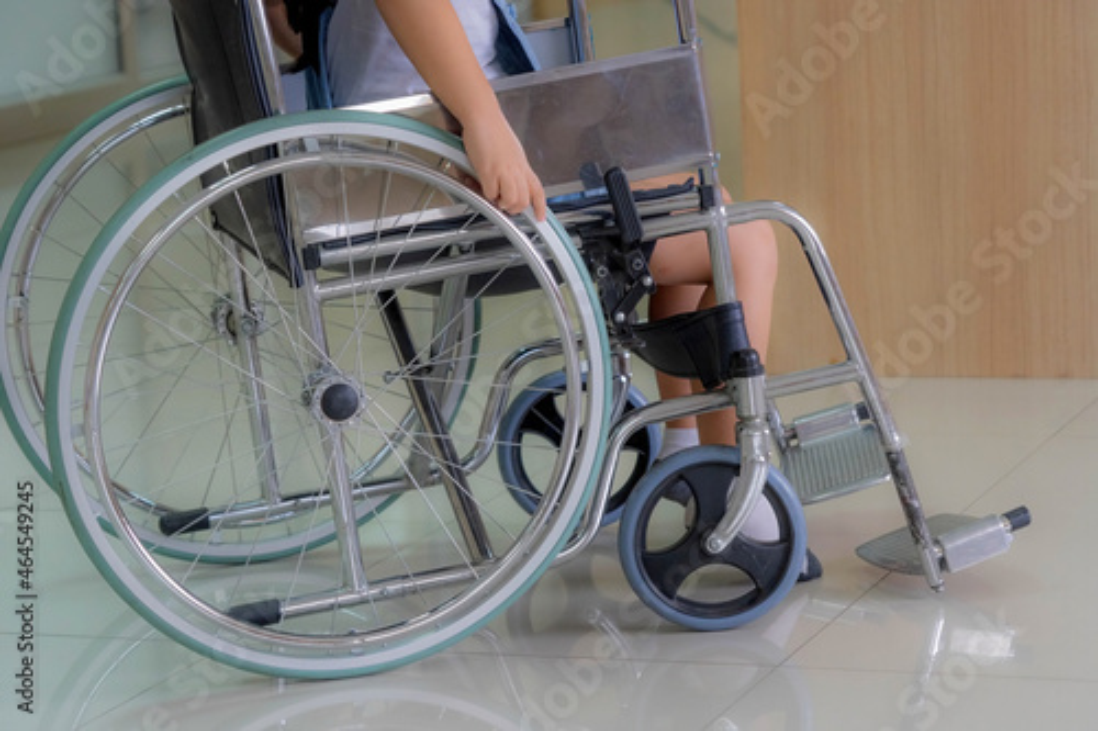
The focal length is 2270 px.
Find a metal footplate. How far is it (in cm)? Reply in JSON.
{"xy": [947, 543], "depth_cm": 244.0}
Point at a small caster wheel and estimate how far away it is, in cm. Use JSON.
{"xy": [684, 534], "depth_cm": 243.6}
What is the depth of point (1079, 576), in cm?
251.4
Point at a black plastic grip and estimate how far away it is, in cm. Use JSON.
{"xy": [624, 207], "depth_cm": 229.1}
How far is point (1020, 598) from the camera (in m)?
2.455
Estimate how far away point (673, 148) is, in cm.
229.4
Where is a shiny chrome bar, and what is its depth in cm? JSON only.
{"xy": [383, 591], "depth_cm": 235.3}
